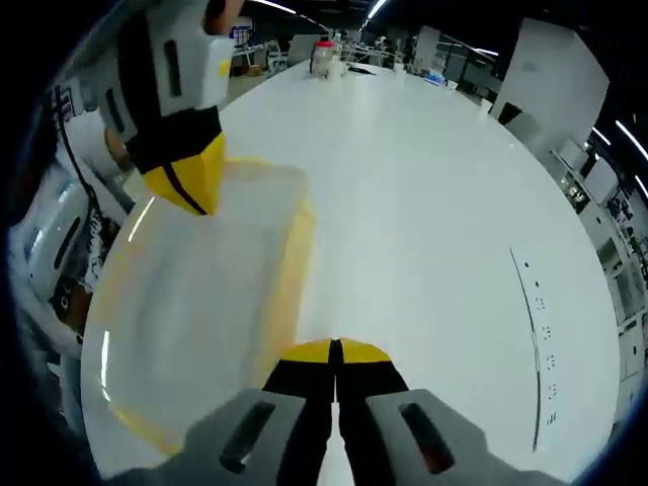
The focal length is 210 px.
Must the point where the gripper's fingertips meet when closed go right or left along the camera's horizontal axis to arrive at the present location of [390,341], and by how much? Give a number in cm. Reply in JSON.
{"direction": "right", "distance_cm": 3.2}

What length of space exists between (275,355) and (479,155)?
0.542 meters

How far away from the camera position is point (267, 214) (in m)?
0.215

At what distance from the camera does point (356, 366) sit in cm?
7.8

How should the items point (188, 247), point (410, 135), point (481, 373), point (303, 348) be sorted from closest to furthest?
1. point (303, 348)
2. point (481, 373)
3. point (188, 247)
4. point (410, 135)

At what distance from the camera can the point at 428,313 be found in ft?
0.553

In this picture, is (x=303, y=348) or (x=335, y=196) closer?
(x=303, y=348)

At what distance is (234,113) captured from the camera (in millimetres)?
380

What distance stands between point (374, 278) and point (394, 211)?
0.092 m

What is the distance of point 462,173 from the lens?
313mm

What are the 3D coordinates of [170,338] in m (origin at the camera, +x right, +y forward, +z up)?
(-0.143, 0.130, -0.080)

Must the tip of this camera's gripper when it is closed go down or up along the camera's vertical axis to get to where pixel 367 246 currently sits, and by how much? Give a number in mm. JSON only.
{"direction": "up", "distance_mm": 55}

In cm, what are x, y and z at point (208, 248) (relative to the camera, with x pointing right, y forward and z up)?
(-12.7, 18.4, -0.2)

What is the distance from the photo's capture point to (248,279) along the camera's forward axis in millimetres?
172

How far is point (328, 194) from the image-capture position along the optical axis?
239 millimetres

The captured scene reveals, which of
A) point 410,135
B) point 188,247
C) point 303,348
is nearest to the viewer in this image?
point 303,348

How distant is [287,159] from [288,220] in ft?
0.377

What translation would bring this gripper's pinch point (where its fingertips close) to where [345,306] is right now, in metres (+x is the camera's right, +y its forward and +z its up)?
(-0.003, 0.040, 0.007)

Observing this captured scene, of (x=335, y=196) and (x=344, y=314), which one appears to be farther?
(x=335, y=196)

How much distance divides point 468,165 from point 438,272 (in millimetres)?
283

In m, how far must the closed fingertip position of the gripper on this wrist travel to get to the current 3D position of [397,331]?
0.051

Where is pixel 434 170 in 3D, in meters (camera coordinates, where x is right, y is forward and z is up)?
(0.159, 0.302, 0.122)

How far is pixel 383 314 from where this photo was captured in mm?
166

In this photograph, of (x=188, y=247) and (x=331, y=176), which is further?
(x=331, y=176)

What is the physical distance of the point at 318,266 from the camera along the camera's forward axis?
18.6 centimetres

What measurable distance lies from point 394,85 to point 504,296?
917 millimetres

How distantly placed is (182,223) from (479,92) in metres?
5.548
